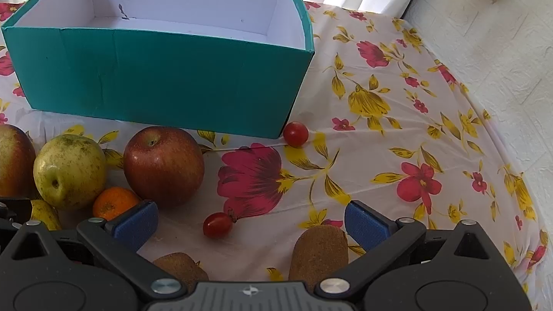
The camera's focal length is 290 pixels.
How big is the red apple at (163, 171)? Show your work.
True size ≈ 6.2 cm
Edge pixels: (163, 126), (163, 208)
Size in pixels = 208 - 126 = 82 px
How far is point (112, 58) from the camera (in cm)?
20.6
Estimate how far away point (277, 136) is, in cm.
28.9
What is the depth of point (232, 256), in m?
0.210
